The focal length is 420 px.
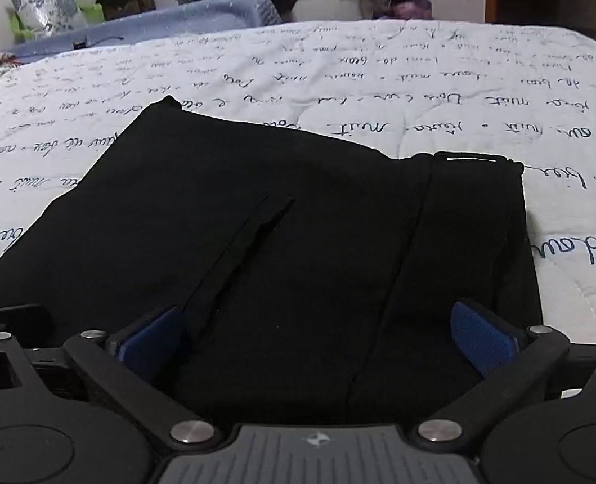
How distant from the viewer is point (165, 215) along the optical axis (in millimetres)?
204

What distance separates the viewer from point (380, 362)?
12.7 cm

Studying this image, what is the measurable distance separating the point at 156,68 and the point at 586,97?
21.57 inches

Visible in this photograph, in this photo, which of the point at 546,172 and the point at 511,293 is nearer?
the point at 511,293

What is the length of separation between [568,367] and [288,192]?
0.148 m

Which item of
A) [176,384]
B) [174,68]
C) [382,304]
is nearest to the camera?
[176,384]

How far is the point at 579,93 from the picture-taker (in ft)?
1.081

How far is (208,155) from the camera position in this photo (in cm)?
24.1

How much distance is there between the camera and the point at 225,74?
460mm

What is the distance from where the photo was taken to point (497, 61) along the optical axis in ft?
1.377

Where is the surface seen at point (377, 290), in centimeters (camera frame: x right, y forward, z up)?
(2.9, 15.0, -1.8)

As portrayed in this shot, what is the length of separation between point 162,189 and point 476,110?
0.254m

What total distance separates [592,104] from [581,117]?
39 millimetres

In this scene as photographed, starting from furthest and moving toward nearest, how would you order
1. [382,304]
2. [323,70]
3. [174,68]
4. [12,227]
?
1. [174,68]
2. [323,70]
3. [12,227]
4. [382,304]

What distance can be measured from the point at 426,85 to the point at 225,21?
907mm

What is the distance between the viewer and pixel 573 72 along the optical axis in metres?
0.376

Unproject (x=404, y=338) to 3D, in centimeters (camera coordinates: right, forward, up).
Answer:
(3.5, 13.4, -3.2)

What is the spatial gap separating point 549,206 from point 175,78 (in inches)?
17.48

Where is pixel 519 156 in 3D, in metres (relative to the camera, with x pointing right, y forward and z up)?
(0.147, 0.249, 0.056)

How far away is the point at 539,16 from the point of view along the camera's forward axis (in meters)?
2.834

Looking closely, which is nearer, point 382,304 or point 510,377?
point 510,377

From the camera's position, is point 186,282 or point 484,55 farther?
point 484,55

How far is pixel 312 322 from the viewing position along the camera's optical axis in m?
0.142
